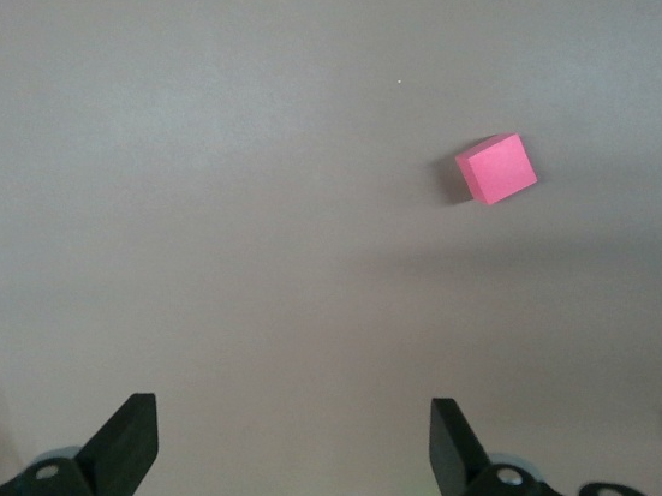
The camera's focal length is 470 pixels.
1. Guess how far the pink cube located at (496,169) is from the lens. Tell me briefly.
The camera is 51.5 cm from the pink cube located at (496,169).
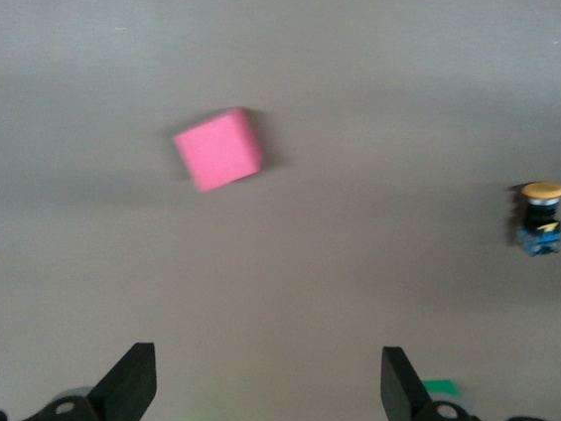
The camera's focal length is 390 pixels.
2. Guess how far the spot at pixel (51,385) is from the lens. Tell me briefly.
The camera is 55.7 cm from the spot at pixel (51,385).
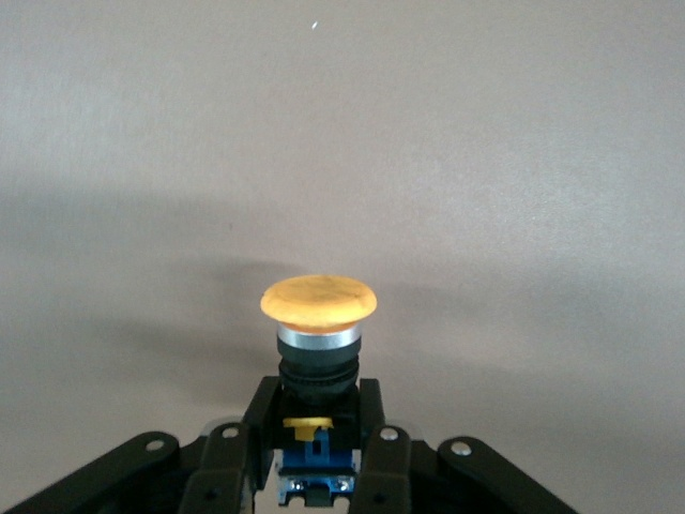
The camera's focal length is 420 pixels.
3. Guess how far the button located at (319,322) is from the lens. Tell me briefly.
The camera is 12.4 cm from the button located at (319,322).
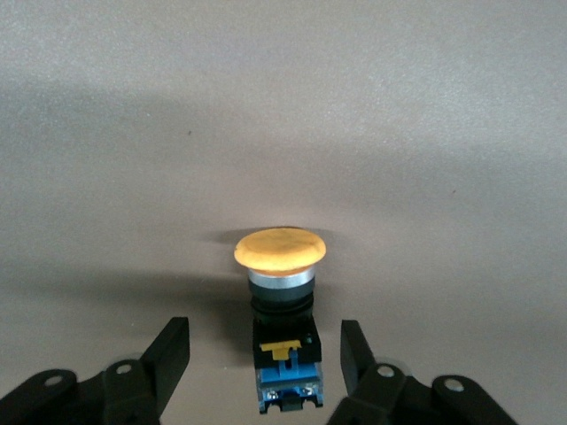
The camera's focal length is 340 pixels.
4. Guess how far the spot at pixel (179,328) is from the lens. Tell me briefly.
The camera is 14.3 cm from the spot at pixel (179,328).
